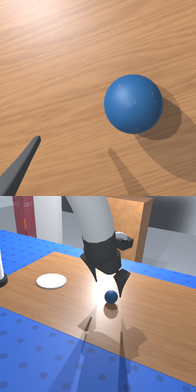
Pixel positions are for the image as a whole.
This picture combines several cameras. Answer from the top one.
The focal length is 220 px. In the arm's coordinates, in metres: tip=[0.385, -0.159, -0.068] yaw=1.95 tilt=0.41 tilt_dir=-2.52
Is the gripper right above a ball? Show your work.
Ball: at (133, 104)
Going straight down, the gripper lands at: (126, 128)
Gap right in the image ≈ 0.005 m
Gap up in the image ≈ 0.015 m
Image right, in the arm's axes = (cos(yaw), sin(yaw)) = (cos(1.95), sin(1.95)) = (-0.370, 0.929)
Image up, in the arm's axes = (-sin(yaw), cos(yaw)) = (-0.929, -0.370)
Move = gap right × image right + gap up × image up = 0.005 × (-0.370, 0.929) + 0.015 × (-0.929, -0.370) = (-0.016, -0.001) m
New position = tip + move = (0.385, -0.159) + (-0.016, -0.001) = (0.369, -0.160) m
Distance to move = √((-0.016)² + (-0.001)²) = 0.016 m
Lined up (within 0.02 m)? 0.016 < 0.02, so yes
